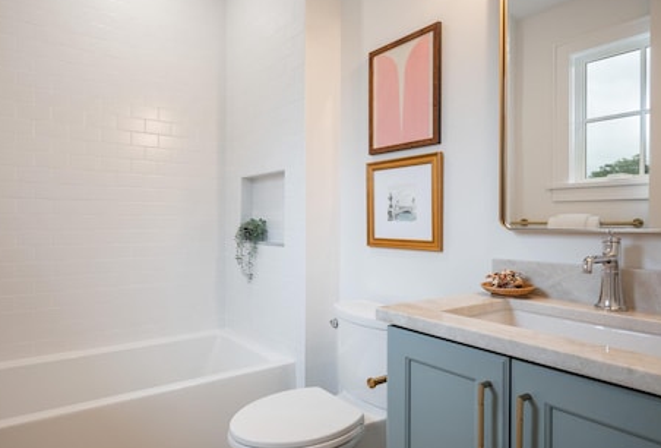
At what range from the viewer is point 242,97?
266cm

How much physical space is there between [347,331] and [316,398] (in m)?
0.31

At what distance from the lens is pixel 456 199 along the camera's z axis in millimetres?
1741

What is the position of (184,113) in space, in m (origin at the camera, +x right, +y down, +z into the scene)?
(-0.97, -0.73, 2.68)

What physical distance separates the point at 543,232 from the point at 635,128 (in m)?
0.39

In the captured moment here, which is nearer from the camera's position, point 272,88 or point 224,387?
point 224,387

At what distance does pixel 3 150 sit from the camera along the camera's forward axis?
6.78 feet

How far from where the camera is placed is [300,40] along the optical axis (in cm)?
216

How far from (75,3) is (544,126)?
2488mm

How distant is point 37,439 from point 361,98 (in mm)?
2026

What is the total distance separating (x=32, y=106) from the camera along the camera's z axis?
2148 millimetres

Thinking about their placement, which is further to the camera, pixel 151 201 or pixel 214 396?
pixel 151 201

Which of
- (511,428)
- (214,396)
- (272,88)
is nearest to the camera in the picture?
(511,428)

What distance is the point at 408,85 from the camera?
1887mm

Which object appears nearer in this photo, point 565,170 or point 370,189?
point 565,170

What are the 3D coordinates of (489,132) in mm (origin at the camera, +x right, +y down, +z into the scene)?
(574, -337, 1639)

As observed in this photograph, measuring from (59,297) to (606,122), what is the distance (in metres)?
2.61

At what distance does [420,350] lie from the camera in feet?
3.79

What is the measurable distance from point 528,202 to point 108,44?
2387 mm

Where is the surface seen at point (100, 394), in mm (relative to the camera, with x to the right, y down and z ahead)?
(-1334, 985, 2293)

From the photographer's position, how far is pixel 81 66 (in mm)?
2295

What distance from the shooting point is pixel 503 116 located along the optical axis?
157 cm

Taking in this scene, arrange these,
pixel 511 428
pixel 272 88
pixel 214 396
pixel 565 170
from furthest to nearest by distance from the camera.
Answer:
pixel 272 88 → pixel 214 396 → pixel 565 170 → pixel 511 428
